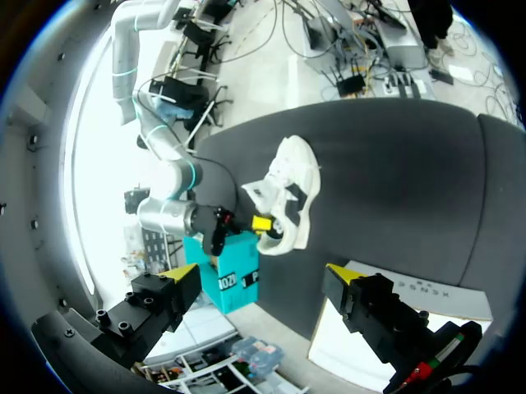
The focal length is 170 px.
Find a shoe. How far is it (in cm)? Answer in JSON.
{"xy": [285, 193], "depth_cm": 38.1}
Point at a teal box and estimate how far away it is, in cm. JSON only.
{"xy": [231, 283], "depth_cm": 51.5}
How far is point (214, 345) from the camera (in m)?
2.061
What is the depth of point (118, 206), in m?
2.245
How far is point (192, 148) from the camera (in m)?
3.054
